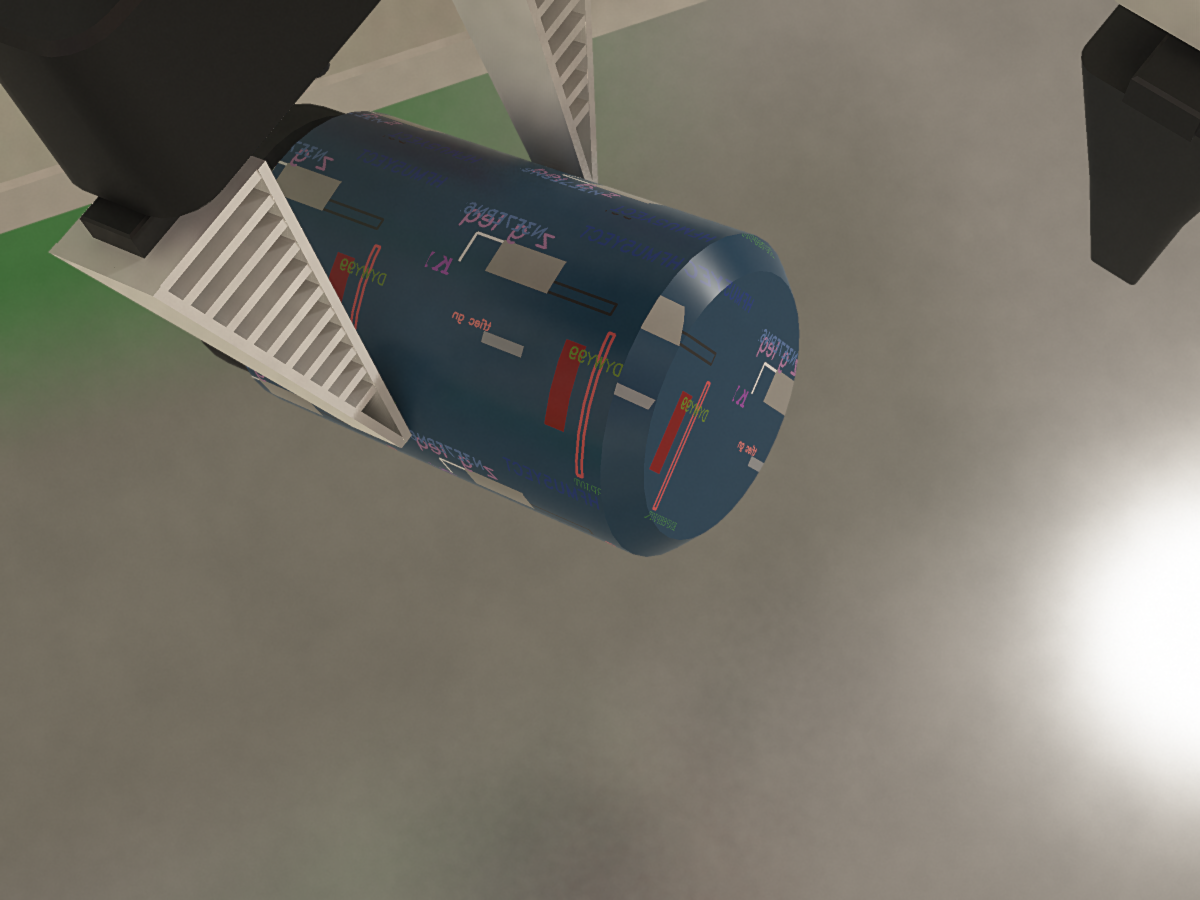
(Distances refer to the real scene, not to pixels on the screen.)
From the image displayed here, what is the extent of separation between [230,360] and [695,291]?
4.97 inches

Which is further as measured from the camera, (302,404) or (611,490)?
(302,404)

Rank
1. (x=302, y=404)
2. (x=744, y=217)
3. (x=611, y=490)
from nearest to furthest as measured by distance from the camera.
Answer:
(x=611, y=490)
(x=302, y=404)
(x=744, y=217)

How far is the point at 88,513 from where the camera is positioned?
1.299 m

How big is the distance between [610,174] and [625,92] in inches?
2.59

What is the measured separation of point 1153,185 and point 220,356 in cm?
24.0

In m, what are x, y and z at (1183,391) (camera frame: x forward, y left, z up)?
(1.332, -0.405, 0.041)

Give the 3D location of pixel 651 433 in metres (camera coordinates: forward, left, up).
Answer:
(0.368, -0.010, 0.003)

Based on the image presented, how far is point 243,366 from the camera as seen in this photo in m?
0.439

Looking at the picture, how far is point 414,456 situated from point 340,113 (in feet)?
0.275

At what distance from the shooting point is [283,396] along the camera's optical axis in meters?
0.431

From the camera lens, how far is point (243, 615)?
1280 millimetres

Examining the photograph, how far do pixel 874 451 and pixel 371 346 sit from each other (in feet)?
3.123

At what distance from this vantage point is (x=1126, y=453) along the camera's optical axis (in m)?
1.319

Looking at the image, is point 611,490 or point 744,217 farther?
point 744,217

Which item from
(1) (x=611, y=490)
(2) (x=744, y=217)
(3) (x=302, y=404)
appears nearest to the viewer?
(1) (x=611, y=490)

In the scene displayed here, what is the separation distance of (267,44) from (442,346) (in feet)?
0.288

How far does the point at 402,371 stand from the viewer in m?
0.392

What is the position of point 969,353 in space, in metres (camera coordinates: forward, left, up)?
(1.338, -0.257, 0.067)

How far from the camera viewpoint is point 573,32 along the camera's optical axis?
396 millimetres

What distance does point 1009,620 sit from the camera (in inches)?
50.57

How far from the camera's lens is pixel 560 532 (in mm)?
1298

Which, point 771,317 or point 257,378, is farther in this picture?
point 257,378
